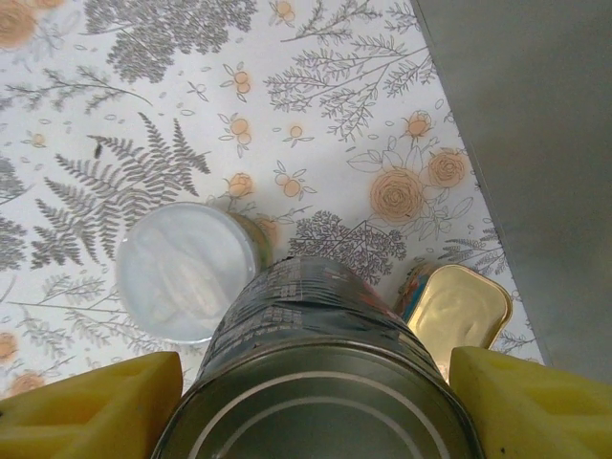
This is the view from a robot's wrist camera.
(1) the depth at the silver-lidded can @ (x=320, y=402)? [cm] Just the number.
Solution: 7.8
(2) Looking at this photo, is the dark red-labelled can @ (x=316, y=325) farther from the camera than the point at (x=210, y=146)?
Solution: No.
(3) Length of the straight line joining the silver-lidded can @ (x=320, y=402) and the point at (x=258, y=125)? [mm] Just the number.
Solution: 235
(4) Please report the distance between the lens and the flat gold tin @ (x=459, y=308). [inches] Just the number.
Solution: 8.9
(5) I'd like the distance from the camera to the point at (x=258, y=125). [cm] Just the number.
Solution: 28.0
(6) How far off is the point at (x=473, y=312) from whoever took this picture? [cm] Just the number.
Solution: 22.5
